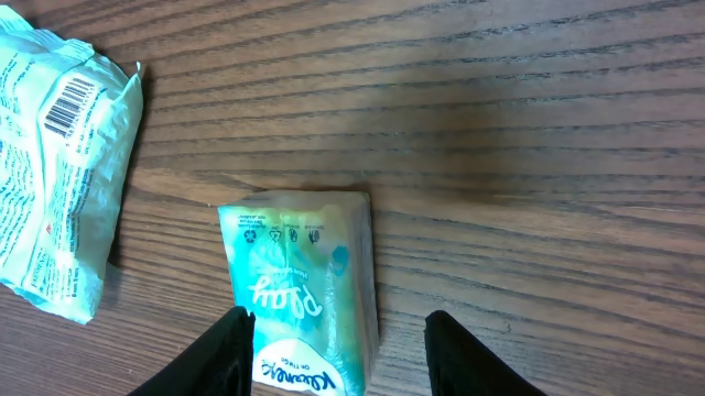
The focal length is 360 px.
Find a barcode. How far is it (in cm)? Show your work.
Pixel: (62, 117)
Edges: (56, 132), (80, 79)
Apparent size = √((80 - 56)² + (132 - 79)²) = 58 px
Actual size ≈ 2.3 cm
Depth = focal length × actual size / apparent size = 360 × 2.3 / 58 = 14.3 cm
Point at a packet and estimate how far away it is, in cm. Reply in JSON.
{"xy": [69, 97], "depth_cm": 13.9}
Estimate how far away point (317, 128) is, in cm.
13.7
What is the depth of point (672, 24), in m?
0.101
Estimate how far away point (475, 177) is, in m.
0.125
